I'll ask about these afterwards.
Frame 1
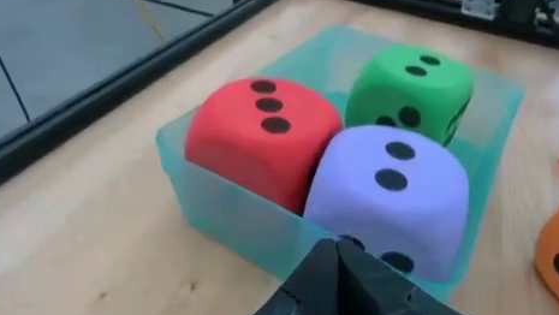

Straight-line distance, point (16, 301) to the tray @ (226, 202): 13 cm.
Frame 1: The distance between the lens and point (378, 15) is 62 cm.
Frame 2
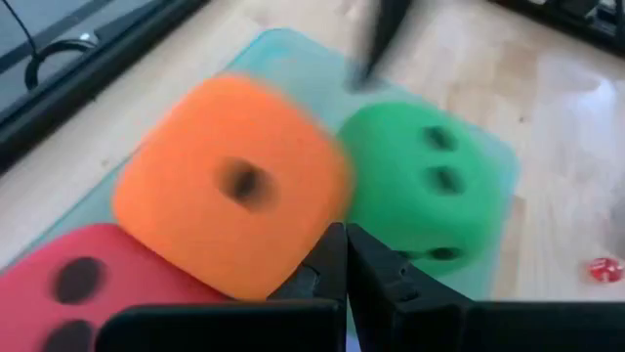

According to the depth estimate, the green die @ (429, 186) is 14 cm from the camera.
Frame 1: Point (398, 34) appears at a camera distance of 57 cm.
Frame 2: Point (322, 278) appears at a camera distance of 7 cm.
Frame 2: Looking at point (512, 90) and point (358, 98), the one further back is point (512, 90).
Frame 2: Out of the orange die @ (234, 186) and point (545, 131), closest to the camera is the orange die @ (234, 186).
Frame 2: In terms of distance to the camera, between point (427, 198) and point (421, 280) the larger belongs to point (427, 198).
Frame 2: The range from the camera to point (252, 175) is 13 cm.
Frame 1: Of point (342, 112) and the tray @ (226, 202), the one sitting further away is point (342, 112).
